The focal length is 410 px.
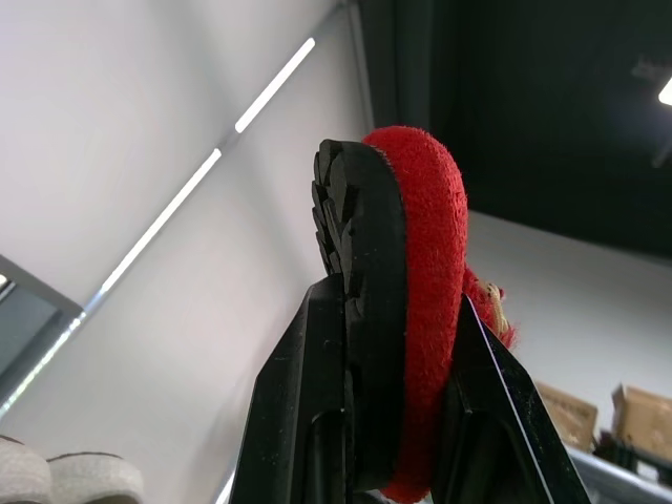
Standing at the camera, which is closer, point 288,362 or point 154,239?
point 288,362

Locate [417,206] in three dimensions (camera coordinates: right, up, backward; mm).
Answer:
(13, 7, -69)

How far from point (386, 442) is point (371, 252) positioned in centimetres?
3.1

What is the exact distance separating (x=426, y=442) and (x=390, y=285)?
0.026 meters

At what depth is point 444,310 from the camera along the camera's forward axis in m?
0.064

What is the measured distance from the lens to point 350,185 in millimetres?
73

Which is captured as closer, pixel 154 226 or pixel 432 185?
pixel 432 185

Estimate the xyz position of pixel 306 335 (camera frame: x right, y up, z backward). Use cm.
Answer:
(-0.5, -1.4, -6.8)

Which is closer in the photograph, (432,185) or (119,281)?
(432,185)

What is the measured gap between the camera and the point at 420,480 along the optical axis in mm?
69

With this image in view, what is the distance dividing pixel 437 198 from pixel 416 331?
22 mm

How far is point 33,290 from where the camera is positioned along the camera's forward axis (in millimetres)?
901

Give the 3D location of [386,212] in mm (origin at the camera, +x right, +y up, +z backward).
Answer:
(8, 6, -70)

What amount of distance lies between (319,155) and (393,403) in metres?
0.059

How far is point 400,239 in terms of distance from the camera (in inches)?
2.65

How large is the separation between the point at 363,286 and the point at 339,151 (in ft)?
0.101

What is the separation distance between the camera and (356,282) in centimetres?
6.8

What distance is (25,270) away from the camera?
2.886ft

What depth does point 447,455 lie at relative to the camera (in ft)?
0.207

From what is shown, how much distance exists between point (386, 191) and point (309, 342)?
0.094ft

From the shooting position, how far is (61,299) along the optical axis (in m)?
0.955
